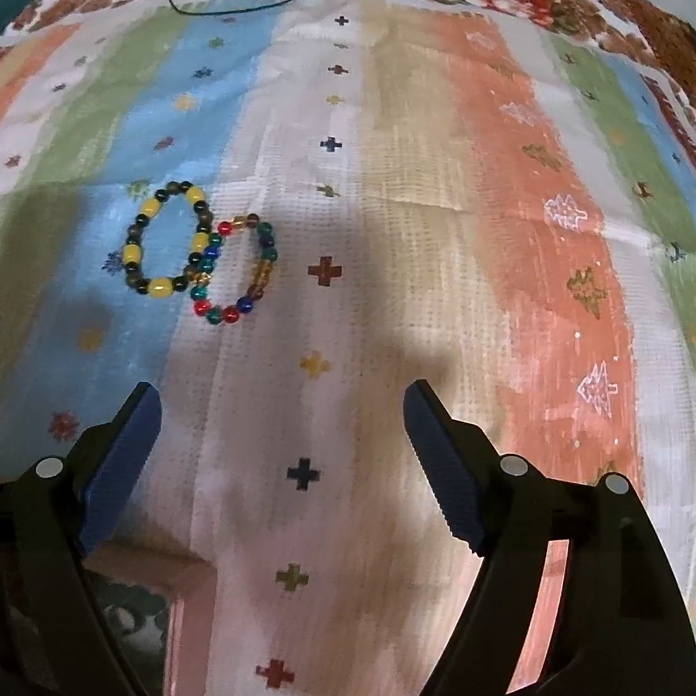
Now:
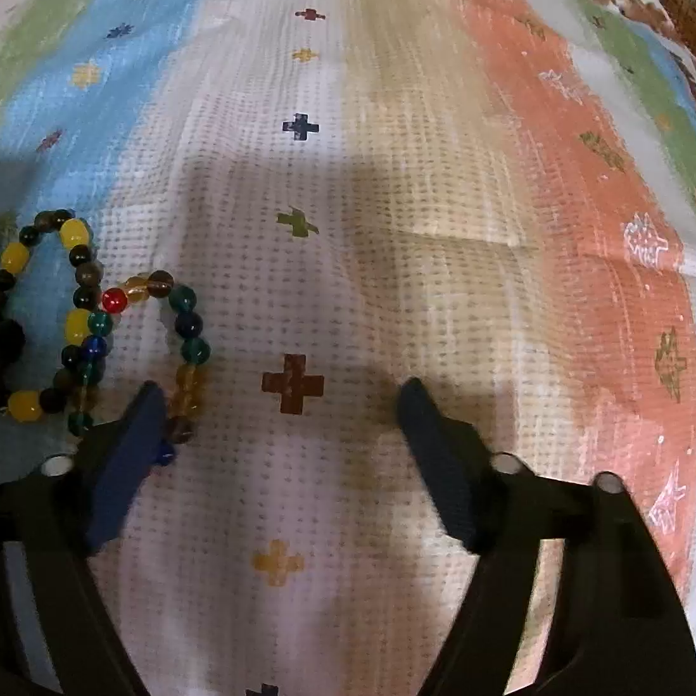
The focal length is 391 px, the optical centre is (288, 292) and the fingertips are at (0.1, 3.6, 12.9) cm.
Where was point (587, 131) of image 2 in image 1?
[530, 144]
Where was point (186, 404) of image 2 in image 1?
[264, 281]
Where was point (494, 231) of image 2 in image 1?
[445, 201]
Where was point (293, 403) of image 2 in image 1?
[324, 281]
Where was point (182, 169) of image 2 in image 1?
[262, 164]
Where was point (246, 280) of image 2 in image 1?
[300, 219]
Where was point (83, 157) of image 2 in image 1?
[196, 154]
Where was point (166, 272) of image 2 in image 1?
[256, 214]
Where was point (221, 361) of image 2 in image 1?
[284, 261]
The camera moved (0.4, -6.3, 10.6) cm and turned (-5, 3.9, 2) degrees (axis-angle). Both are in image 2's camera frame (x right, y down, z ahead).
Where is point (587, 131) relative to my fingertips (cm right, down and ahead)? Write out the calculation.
In image 1: (530, 144)
Lens distortion: too large to triangulate
Estimated depth ≈ 17.7 cm
Right of the camera ≈ 18.9 cm
Down from the camera ≈ -10.2 cm
Offset = (right, down, depth) − fingertips = (18.9, -10.2, 17.7) − (0.1, 3.6, 12.9) = (18.8, -13.8, 4.8) cm
Between the fingers? no
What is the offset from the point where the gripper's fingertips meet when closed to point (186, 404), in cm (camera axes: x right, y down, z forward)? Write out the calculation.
In image 1: (264, 281)
Lens distortion: small
Without the rotation = (264, 281) rotated by (5, -3.9, -2) degrees = (236, 248)
Disparity in y = 248 − 404 = -156 px
Pixels from centre = 248 − 292 = -44 px
Depth = (focal length × move down − pixels from centre × move ahead) ÷ disparity = (391 × (-6.3) − (-44) × 10.6) ÷ (-156) = (-2463.3 − (-466.4)) ÷ (-156) = -1996.9 ÷ (-156) = 12.8 cm
Right of the camera ≈ -3.5 cm
Down from the camera ≈ 3.9 cm
Offset = (right, down, depth) − fingertips = (-3.5, 3.9, 12.8) − (0.1, 3.6, 12.9) = (-3.6, 0.3, -0.1) cm
Between the fingers? maybe
